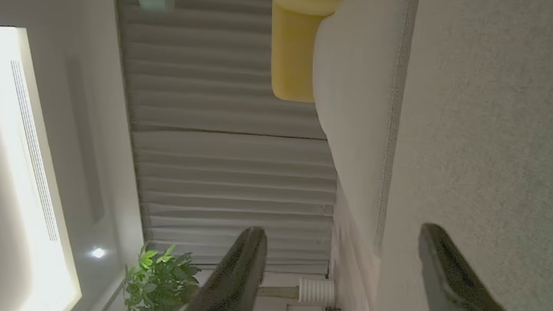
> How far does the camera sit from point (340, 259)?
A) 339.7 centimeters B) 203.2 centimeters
A
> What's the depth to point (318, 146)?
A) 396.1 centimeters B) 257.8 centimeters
A
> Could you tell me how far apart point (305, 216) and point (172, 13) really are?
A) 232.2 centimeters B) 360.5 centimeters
A
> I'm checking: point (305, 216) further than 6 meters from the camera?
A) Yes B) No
B
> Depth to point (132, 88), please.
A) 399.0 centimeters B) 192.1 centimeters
A
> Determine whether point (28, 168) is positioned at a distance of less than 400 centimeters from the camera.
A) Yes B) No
A
